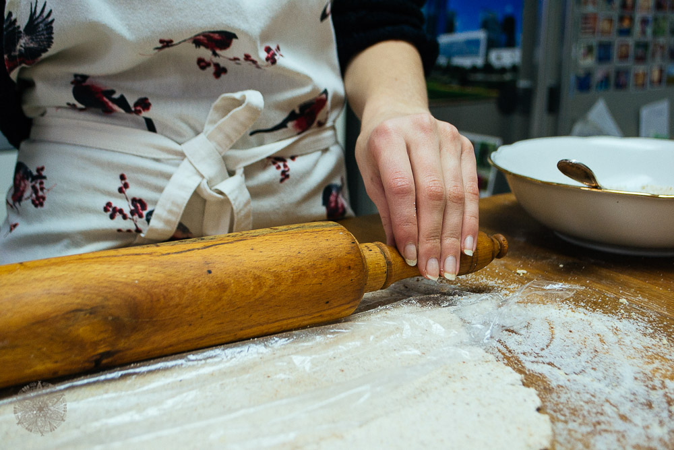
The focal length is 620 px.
> Camera distance of the metal spoon? No need to be exact. Tell me briefly.
Depth: 688 millimetres.
